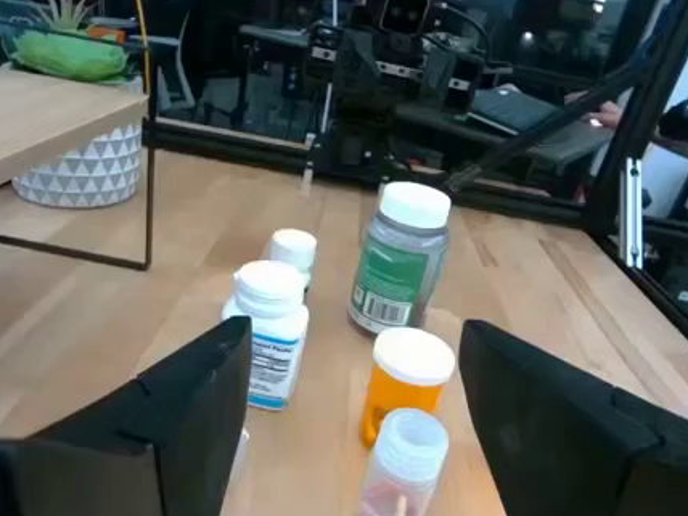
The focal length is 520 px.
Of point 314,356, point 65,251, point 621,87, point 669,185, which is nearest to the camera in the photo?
point 314,356

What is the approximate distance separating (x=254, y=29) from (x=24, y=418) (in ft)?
3.738

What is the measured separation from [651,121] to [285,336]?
0.635 m

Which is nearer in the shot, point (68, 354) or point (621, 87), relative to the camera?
point (68, 354)

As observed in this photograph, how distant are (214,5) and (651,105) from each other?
110.26 inches

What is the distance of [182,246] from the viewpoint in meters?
0.494

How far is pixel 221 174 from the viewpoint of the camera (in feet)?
2.300

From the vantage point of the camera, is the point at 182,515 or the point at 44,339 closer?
the point at 182,515

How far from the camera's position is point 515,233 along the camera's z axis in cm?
70.7

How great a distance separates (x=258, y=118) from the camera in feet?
10.969

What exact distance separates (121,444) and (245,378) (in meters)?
0.041

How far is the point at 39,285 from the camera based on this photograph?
392mm

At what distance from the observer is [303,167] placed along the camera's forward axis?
0.756 metres

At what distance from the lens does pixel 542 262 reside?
0.632 m

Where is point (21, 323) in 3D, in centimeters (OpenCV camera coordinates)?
(-22.8, 4.7, 35.2)

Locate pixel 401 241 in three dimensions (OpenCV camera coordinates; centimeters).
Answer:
(4.1, -1.2, 38.5)

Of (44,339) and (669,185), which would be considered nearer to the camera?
(44,339)

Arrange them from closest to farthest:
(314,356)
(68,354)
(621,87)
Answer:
(68,354) < (314,356) < (621,87)

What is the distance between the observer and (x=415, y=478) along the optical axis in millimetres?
236

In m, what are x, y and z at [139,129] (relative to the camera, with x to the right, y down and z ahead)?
(-0.224, -0.141, 0.554)

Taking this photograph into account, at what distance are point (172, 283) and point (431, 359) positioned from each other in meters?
0.239

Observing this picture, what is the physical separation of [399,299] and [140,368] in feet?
0.634

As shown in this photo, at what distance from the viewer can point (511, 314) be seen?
0.504 metres
